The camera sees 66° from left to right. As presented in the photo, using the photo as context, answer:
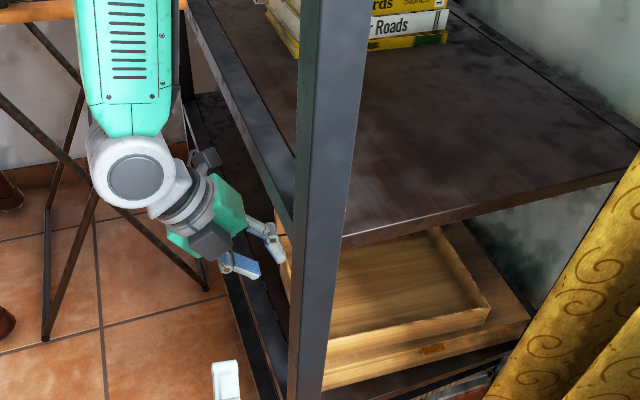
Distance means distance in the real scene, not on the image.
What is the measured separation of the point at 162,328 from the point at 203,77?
2.091 feet

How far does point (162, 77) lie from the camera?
40.6 centimetres

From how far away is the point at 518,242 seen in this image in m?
0.772

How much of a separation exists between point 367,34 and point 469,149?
245 millimetres

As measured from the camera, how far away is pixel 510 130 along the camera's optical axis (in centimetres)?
50.3

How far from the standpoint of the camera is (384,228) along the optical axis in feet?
1.279

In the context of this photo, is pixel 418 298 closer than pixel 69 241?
Yes

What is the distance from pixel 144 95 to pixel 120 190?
88 mm

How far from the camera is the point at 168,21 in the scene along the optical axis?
0.386 m

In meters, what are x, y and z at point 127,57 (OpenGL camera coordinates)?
(-0.151, 0.112, -0.385)

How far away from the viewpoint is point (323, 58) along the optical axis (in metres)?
0.262

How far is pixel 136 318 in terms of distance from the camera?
102.4 centimetres

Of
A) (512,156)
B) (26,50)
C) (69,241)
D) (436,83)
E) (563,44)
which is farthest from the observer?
(69,241)

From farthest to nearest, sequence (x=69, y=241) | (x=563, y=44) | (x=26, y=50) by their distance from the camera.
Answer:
1. (x=69, y=241)
2. (x=26, y=50)
3. (x=563, y=44)

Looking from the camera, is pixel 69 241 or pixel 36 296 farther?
pixel 69 241

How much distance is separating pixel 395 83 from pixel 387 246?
267 millimetres

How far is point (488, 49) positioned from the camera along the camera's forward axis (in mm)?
645

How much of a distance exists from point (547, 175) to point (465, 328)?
0.269 metres

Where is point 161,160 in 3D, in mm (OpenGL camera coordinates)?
(-141, 35, -437)

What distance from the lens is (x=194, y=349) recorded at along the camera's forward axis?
0.979 meters

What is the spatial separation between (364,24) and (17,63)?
1.101 meters

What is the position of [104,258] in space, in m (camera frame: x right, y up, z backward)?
(-0.498, -0.135, -1.135)

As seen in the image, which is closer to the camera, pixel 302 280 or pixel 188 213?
pixel 302 280
